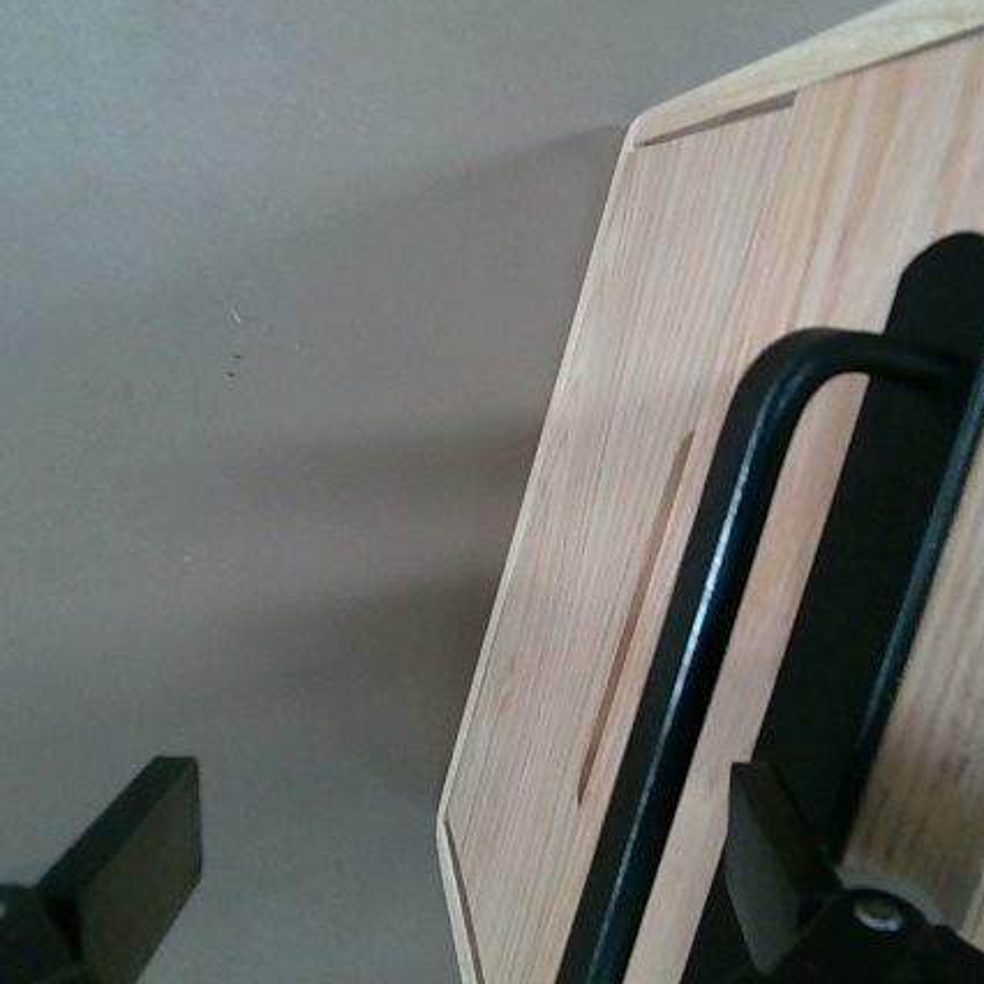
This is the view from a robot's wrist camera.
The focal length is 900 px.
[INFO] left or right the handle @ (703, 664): right
